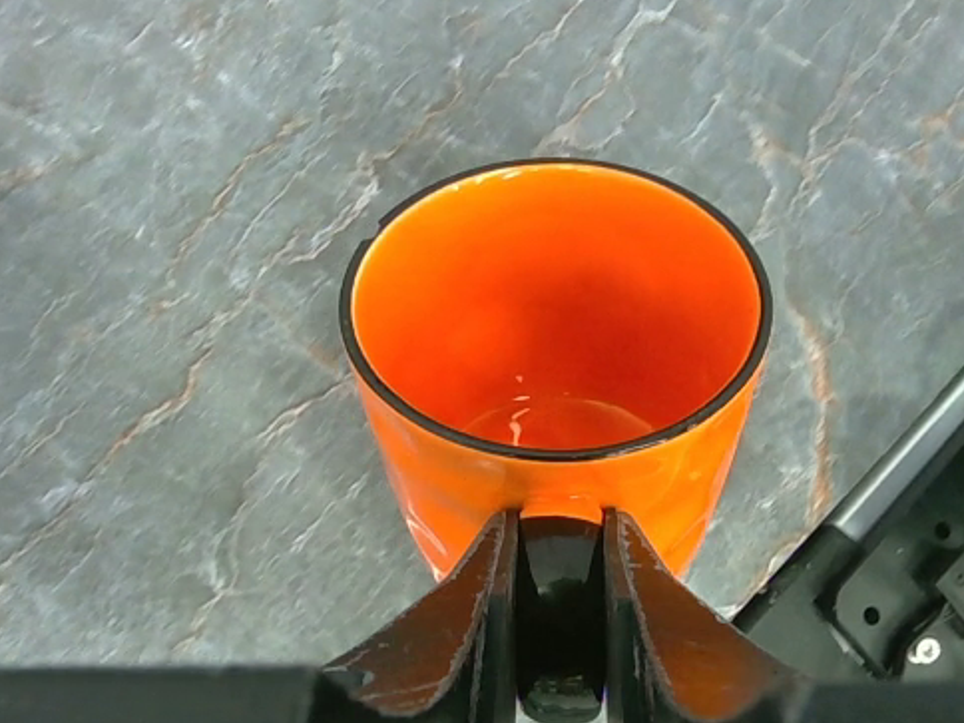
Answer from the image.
Prompt: Looking at the picture, what's the actual width of the orange mug at <554, 321>? (in inches) Return JSON.
Response: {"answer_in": 3.0}

Prompt: What's the z-distance of the orange mug at <554, 321> from the camera? (in inches) Return JSON.
Response: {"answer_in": 8.3}

